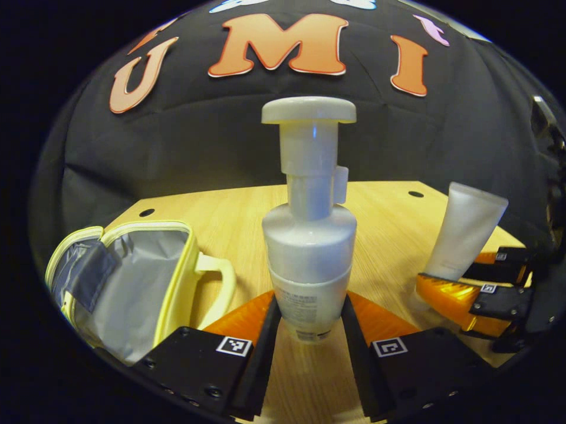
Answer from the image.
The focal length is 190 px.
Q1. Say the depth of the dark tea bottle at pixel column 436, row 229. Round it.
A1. Dark tea bottle not visible

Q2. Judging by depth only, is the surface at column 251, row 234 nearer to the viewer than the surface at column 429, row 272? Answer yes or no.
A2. No

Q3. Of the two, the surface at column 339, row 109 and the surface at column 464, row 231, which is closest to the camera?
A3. The surface at column 339, row 109

